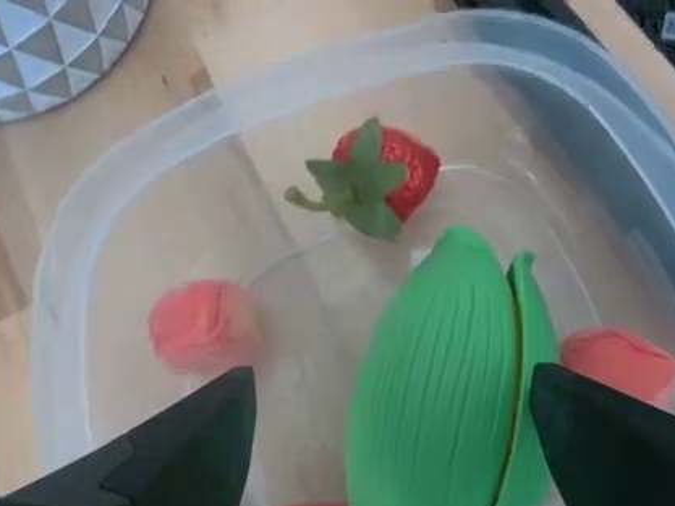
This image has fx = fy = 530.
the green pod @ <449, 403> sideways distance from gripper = 0.01 m right.
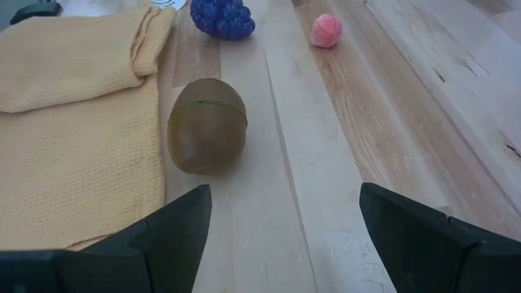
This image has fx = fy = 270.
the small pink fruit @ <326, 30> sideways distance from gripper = 0.05 m right.
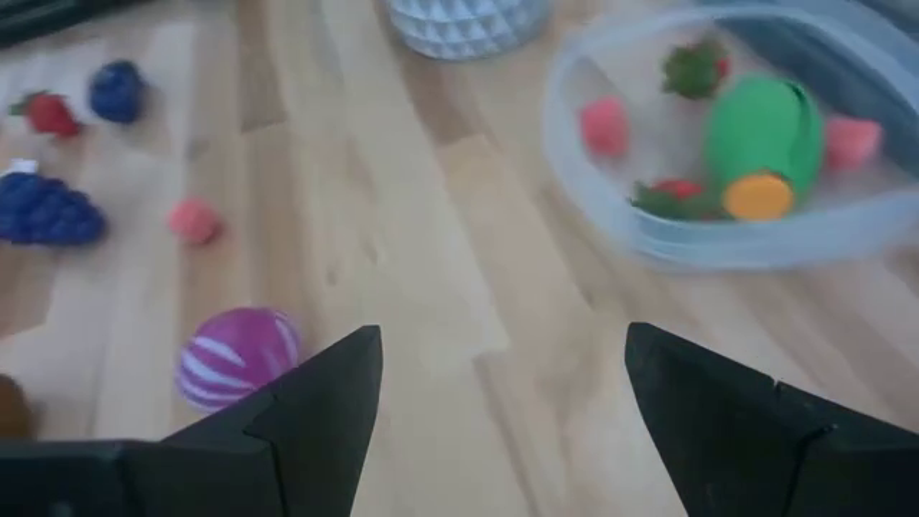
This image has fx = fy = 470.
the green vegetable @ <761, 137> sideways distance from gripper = 0.13 m right.
